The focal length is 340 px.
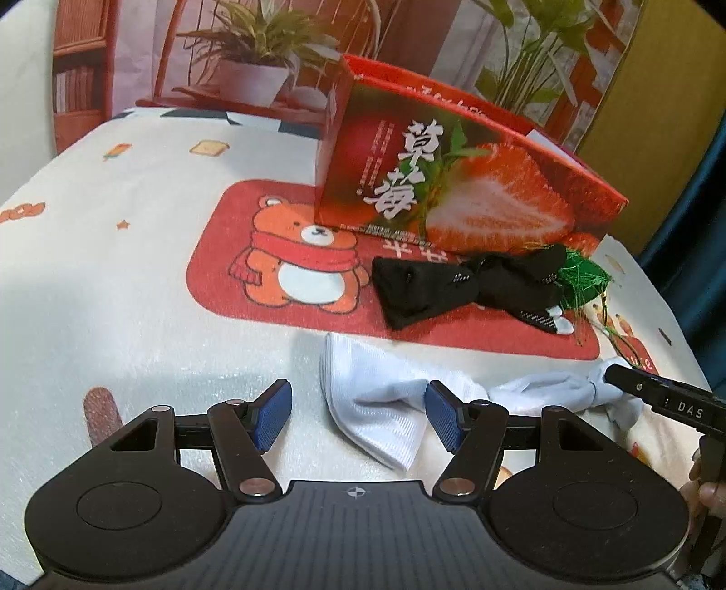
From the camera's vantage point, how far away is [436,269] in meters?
0.215

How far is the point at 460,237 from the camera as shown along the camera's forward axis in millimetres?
278

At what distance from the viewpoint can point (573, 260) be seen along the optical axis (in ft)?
0.888

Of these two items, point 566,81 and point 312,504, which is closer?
point 312,504

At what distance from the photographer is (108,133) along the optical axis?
11.82 inches

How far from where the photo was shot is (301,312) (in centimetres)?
20.1

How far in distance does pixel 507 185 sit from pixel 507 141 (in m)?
0.039

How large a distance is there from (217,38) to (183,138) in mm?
297

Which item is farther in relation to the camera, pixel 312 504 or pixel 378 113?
pixel 378 113

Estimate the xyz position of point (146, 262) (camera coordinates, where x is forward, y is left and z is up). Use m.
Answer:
(0.191, 0.143, 0.027)

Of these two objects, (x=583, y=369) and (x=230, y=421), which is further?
(x=583, y=369)

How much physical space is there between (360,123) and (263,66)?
44.3 cm

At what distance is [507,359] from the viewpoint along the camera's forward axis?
221 millimetres

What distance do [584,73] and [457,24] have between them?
29.1cm

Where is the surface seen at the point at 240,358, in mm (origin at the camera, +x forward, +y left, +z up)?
(168, 63, -29)

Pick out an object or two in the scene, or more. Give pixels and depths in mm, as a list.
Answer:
- white sock (385,408): 158 mm
- printed tablecloth (135,272): 183 mm
- red strawberry box (453,191): 245 mm

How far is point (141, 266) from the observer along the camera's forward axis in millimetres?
187

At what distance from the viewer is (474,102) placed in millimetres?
371
